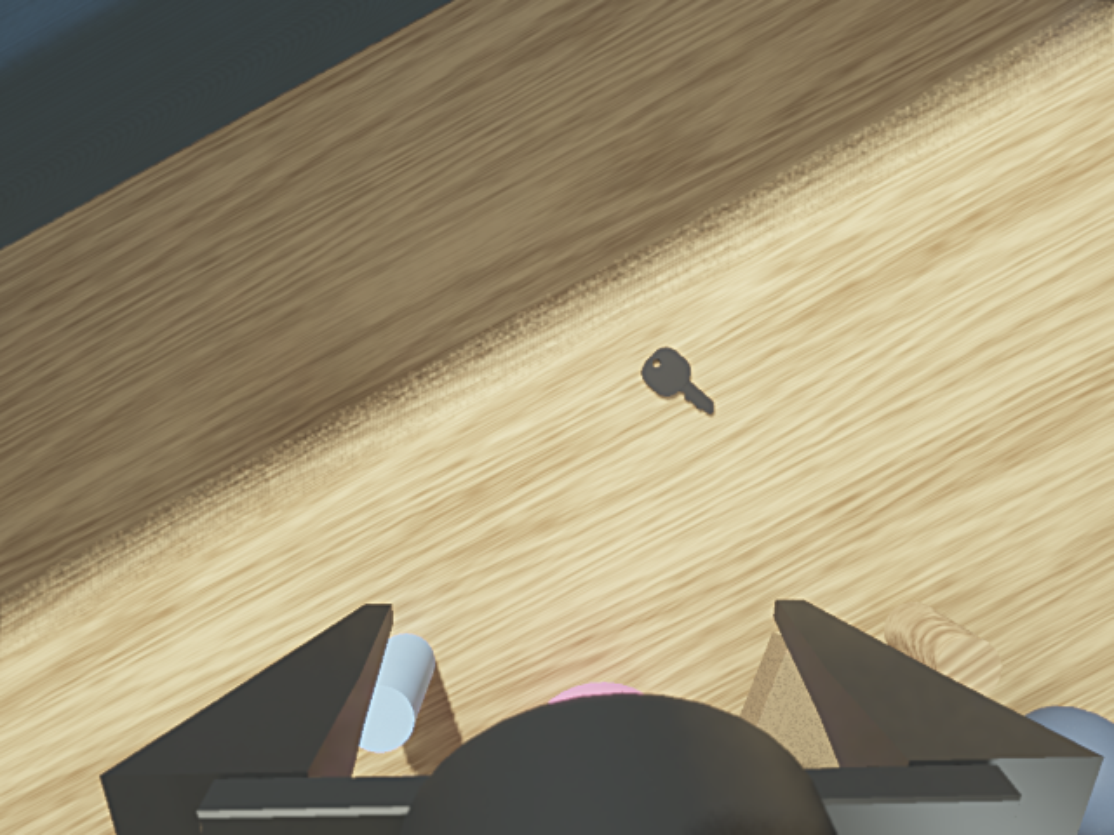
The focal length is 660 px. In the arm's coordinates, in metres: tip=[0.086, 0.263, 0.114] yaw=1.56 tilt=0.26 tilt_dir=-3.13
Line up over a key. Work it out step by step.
Key: pixel (674, 378)
Going straight down, the gripper lands at: (562, 479)
Offset right in the picture ≈ 0.053 m
Offset up in the picture ≈ 0.049 m
Picture right, in the arm's axes = (cos(yaw), sin(yaw)) = (cos(1.56), sin(1.56)) = (0.011, 1.000)
Picture up, in the arm's axes = (-sin(yaw), cos(yaw)) = (-1.000, 0.011)
Move = offset right × picture right + offset up × picture up = 0.053 × (0.011, 1.000) + 0.049 × (-1.000, 0.011) = (-0.048, 0.054) m
Goal = tip + move = (0.086, 0.263) + (-0.048, 0.054) = (0.038, 0.317) m
Distance to move = √((-0.048)² + 0.054²) = 0.072 m
Lined up before moving (within 0.02 m)? 0.072 ≥ 0.02, so no
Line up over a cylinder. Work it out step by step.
Cylinder: pixel (397, 693)
Going straight down, the gripper lands at: (562, 479)
Offset right in the picture ≈ -0.070 m
Offset up in the picture ≈ -0.081 m
Picture right, in the arm's axes = (cos(yaw), sin(yaw)) = (cos(1.56), sin(1.56)) = (0.011, 1.000)
Picture up, in the arm's axes = (-sin(yaw), cos(yaw)) = (-1.000, 0.011)
Move = offset right × picture right + offset up × picture up = -0.070 × (0.011, 1.000) + (-0.081) × (-1.000, 0.011) = (0.080, -0.071) m
Goal = tip + move = (0.086, 0.263) + (0.080, -0.071) = (0.166, 0.192) m
Distance to move = √(0.080² + (-0.071)²) = 0.107 m
Lined up before moving (within 0.02 m)? 0.107 ≥ 0.02, so no
